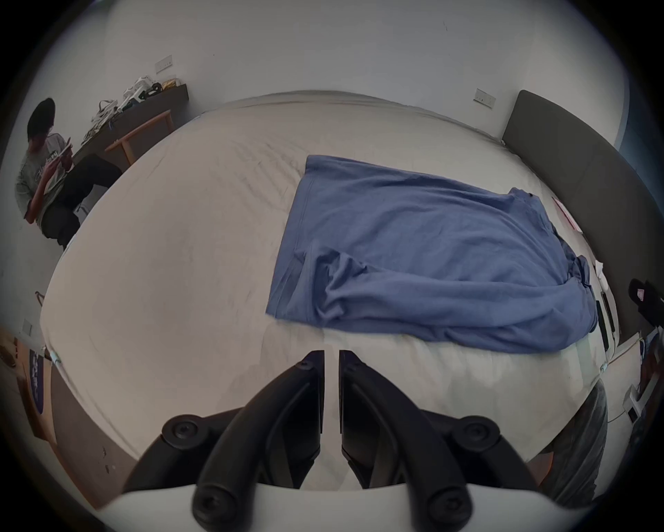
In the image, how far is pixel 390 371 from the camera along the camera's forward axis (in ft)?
0.49

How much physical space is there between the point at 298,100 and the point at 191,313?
3.230 ft

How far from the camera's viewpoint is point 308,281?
0.18 m

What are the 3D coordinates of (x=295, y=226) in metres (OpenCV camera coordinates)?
(-0.044, -0.049, 0.231)

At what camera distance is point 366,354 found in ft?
0.52

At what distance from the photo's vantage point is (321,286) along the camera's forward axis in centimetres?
18.7

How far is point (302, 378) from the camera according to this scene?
0.253 ft

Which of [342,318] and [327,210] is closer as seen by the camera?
[342,318]

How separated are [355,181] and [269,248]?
6.95 inches

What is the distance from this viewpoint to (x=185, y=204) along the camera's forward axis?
254 millimetres

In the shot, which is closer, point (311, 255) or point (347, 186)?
point (311, 255)

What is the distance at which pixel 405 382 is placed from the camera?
5.66 inches

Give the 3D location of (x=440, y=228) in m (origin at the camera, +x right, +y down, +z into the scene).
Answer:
(0.155, -0.054, 0.251)

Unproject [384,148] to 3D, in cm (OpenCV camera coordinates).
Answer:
(12.1, -27.4, 39.1)

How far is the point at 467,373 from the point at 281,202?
0.996ft

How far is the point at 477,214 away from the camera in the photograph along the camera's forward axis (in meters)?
0.28

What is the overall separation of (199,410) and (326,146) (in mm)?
474

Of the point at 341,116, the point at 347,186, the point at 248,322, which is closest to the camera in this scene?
the point at 248,322

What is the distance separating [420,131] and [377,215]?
21.53 inches

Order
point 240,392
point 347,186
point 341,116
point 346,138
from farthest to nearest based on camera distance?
point 341,116
point 346,138
point 347,186
point 240,392

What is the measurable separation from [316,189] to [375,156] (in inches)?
7.04

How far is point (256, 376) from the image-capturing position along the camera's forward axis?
0.14 meters

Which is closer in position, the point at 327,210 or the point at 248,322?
the point at 248,322
